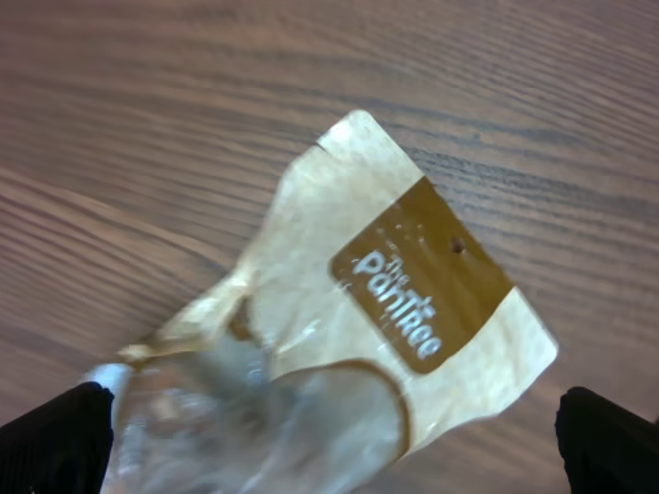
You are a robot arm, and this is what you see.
**What advance is still needed to bring the fingertips level with the packet, in mm?**
About 111 mm along the axis.

**The packet, left of the hand or right of it?**
Right for the packet.

